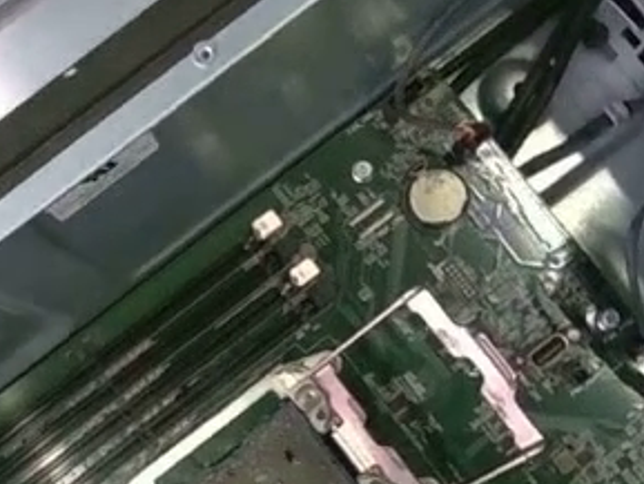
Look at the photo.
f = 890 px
How much is the distance from the surface at 183,34 to the cpu cover at 435,393? Give it in millimeters. Just the number. Answer: 178
Quick one: depth of the surface at 183,34? Give it in millimeters. Just the number. Answer: 170
Please give distance of the surface at 272,126 from the surface at 88,308. Give it in millimeters. Just the number. Answer: 91
What's the range from the camera to the cpu cover at 435,393? Give it in millimeters. Just the number. Answer: 308
The surface at 217,369 vs the surface at 170,108, which is nearer the lens? Answer: surface at 170,108
how far away is the surface at 157,380 from the camera in this shot
Give it in millimeters. Just the number. Answer: 303
